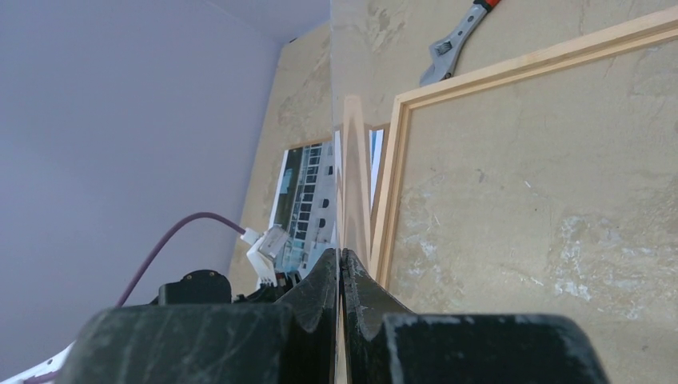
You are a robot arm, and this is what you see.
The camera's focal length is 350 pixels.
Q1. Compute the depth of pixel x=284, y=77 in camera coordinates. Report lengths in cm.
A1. roughly 87.2 centimeters

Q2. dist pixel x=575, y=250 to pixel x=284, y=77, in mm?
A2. roughly 752 millimeters

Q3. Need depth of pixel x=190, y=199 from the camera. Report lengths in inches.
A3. roughly 31.7 inches

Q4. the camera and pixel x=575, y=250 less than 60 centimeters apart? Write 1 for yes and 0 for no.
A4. 1

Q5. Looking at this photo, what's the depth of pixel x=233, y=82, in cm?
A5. roughly 86.2 centimeters

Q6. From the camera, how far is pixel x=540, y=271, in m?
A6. roughly 0.332 meters

